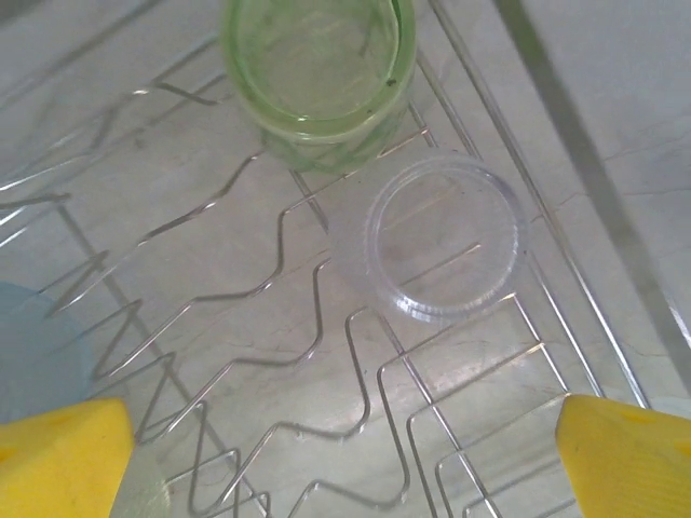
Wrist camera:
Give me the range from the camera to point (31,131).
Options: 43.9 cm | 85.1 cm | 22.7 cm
22.7 cm
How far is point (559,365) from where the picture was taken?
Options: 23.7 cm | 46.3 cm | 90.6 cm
23.7 cm
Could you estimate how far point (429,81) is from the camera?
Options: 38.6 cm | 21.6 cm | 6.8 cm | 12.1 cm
21.6 cm
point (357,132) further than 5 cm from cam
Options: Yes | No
Yes
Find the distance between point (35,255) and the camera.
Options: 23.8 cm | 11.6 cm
23.8 cm
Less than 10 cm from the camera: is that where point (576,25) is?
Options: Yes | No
No
